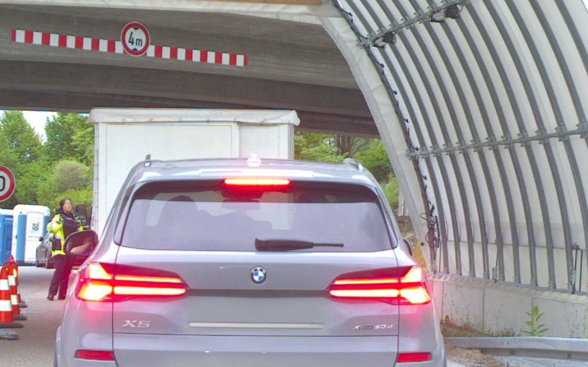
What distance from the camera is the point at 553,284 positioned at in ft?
72.2

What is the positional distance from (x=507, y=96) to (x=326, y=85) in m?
27.2

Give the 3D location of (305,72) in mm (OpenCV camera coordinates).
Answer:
(281, -2565, 42079)

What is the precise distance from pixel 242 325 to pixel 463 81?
1544 centimetres

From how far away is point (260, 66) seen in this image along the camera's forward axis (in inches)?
1621

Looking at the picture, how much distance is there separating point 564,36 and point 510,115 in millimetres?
3335

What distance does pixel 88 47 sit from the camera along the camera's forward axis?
3871 cm

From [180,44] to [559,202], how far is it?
65.3ft

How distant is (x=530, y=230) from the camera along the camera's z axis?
73.7 ft

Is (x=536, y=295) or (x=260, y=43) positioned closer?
(x=536, y=295)

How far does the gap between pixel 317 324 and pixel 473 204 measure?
1676cm

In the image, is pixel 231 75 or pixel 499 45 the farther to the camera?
pixel 231 75

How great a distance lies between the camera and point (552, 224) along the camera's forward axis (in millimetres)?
21688

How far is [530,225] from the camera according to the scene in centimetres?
2250

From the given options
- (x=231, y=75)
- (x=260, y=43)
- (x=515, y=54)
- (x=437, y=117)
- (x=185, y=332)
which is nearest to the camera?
(x=185, y=332)

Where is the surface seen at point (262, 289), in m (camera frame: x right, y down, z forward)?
(-0.15, 0.50, 8.59)

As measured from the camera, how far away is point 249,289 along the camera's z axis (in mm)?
8581

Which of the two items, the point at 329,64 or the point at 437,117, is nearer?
the point at 437,117

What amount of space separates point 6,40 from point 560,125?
64.6 ft

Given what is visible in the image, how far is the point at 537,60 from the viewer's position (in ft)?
66.4

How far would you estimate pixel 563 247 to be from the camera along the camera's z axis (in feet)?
69.3

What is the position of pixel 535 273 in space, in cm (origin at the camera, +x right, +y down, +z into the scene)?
(302, 111, 2255)

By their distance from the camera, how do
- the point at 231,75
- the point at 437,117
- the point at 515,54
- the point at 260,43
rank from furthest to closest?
the point at 231,75 → the point at 260,43 → the point at 437,117 → the point at 515,54
